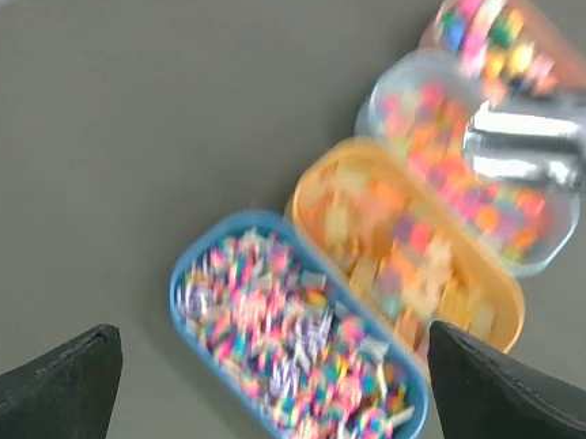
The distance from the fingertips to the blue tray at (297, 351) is 21 cm.
